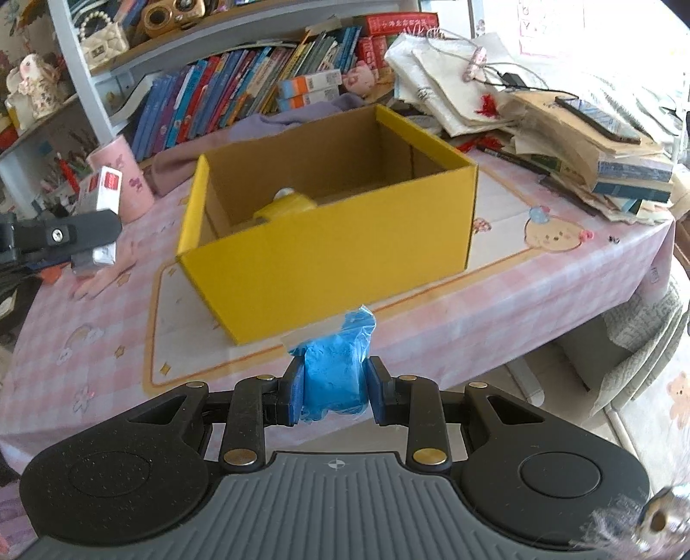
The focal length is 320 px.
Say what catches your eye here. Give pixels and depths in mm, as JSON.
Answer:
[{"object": "blue packet", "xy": [334, 375], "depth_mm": 116}]

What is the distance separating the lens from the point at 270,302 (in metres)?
0.257

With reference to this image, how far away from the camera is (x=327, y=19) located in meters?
0.646

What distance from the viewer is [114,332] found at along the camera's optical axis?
0.328 m

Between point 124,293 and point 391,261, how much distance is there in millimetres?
356

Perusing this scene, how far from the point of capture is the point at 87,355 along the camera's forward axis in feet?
1.016

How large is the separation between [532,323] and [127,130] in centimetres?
90.8

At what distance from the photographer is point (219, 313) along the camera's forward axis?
251mm

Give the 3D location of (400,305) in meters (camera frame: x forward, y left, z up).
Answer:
(0.288, -0.061, -0.017)

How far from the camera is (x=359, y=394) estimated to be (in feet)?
0.371

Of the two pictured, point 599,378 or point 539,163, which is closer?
point 539,163

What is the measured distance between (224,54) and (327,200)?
500 millimetres

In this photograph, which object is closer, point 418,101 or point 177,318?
point 177,318

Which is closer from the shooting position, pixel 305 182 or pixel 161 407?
pixel 161 407

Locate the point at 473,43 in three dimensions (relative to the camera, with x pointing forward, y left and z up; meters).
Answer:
(0.544, -0.329, 0.573)

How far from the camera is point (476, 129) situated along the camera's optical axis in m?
0.446

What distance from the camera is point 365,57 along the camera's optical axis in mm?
642

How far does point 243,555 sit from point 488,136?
0.604 m
